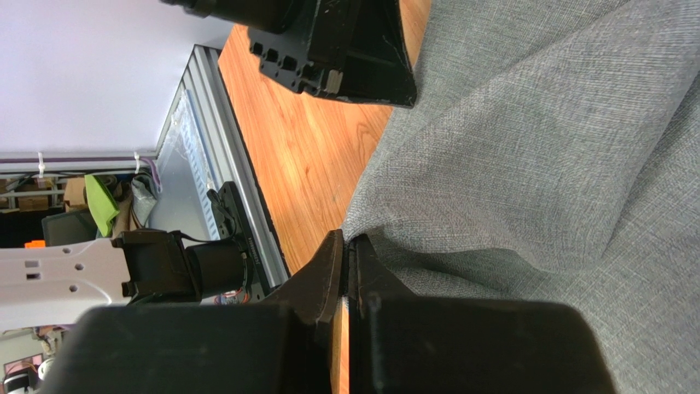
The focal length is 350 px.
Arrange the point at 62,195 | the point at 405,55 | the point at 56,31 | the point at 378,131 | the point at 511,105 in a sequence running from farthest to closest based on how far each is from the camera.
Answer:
1. the point at 62,195
2. the point at 56,31
3. the point at 378,131
4. the point at 405,55
5. the point at 511,105

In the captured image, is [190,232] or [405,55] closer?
[405,55]

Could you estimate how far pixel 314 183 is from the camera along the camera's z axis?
333 mm

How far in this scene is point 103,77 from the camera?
49.9cm

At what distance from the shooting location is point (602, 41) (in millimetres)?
152

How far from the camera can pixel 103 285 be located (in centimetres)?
29.5

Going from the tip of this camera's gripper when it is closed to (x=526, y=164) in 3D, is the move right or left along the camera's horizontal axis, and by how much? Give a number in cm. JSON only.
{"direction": "right", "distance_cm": 9.1}

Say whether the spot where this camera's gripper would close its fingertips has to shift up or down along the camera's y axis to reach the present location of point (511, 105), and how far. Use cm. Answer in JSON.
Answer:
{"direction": "up", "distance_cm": 6.1}

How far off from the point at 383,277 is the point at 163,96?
600 mm

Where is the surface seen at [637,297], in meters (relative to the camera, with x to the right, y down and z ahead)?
(0.133, 0.046, 0.158)

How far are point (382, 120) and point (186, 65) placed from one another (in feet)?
1.337

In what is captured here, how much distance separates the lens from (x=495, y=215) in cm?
18.1

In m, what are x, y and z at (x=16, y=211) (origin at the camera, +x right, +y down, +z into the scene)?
(-3.731, 0.177, 3.960)

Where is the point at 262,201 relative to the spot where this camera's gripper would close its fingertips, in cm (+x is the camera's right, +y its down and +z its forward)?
(-9.7, -1.1, 26.9)

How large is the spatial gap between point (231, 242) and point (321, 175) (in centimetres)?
16.7

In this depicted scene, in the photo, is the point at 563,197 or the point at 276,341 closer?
the point at 276,341

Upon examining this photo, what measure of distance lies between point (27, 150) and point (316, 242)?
548 mm

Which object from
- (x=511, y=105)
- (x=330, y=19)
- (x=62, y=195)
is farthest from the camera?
(x=62, y=195)

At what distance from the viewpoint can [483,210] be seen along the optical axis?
18.1cm

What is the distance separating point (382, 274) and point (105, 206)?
2.513 feet

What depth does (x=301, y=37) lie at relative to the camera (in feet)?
0.497

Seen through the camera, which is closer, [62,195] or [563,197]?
[563,197]

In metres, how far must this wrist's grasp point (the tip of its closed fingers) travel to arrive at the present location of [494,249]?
0.097

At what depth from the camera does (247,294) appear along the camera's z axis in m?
0.424

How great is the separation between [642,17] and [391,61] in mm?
112

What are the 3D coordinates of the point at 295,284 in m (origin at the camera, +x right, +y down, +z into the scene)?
(-0.013, 0.022, 0.089)

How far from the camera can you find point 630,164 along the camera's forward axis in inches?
5.98
